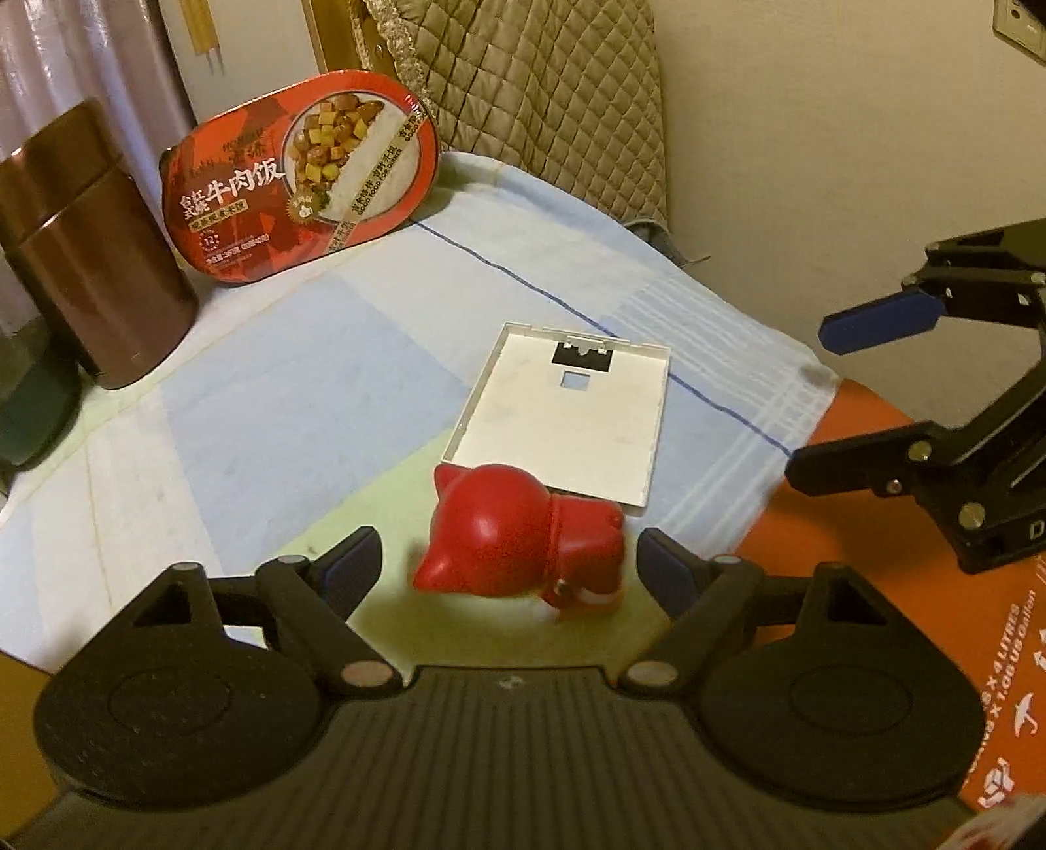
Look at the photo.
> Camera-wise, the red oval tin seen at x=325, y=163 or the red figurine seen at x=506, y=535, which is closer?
the red figurine
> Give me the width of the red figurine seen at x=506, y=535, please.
3.8 centimetres
